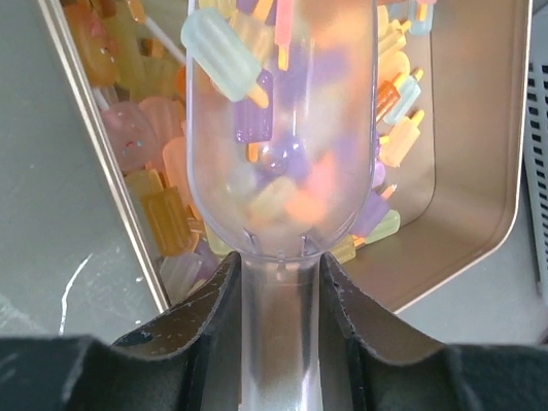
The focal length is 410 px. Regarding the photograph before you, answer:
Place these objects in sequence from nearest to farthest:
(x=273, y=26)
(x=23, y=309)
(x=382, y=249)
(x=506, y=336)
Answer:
(x=273, y=26) → (x=23, y=309) → (x=382, y=249) → (x=506, y=336)

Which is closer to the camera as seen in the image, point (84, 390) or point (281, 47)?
point (84, 390)

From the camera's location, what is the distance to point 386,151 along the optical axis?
22.3cm

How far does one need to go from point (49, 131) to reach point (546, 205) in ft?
1.05

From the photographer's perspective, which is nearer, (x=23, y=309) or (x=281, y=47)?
(x=281, y=47)

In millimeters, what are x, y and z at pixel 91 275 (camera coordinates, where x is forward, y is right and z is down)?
(171, -76, 29)

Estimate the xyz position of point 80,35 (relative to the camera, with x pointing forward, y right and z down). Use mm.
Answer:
(120, -57, -50)

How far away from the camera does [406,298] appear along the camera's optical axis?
19.0cm

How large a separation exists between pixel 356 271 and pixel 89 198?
0.14 meters

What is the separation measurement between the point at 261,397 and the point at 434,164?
0.18 meters

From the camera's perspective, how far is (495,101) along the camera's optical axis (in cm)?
19.8

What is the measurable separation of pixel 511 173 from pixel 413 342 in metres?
0.17

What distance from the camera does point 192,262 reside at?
17.0cm

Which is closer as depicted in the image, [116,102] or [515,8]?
[116,102]

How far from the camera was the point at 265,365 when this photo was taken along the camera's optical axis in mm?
126

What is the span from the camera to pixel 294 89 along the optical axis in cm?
13.3

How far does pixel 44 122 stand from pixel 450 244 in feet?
0.66

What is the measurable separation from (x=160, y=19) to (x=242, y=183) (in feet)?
0.22

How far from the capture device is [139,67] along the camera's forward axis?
14.3 centimetres

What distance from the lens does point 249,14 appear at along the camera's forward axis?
0.415 ft

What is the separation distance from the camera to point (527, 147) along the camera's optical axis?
0.28m

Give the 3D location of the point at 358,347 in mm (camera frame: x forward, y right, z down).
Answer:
(68, 14, 24)

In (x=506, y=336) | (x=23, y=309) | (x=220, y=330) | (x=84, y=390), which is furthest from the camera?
(x=506, y=336)
